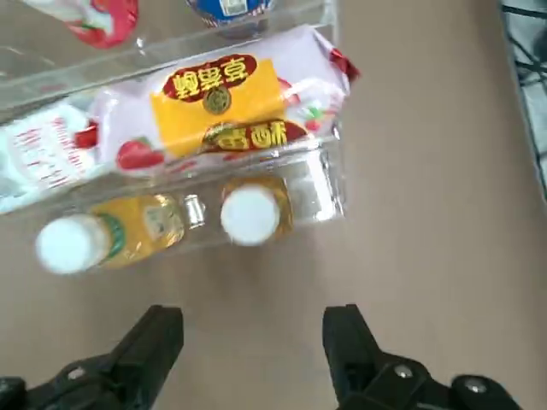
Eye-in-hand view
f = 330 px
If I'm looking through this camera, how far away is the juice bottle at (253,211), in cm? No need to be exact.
approx. 22 cm

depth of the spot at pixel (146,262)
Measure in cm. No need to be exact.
approx. 39 cm

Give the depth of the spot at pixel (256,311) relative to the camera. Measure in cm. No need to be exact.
approx. 39 cm

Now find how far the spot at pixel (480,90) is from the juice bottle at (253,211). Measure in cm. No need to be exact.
approx. 31 cm

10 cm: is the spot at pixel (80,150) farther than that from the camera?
yes

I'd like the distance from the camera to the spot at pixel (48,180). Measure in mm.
approx. 226 mm

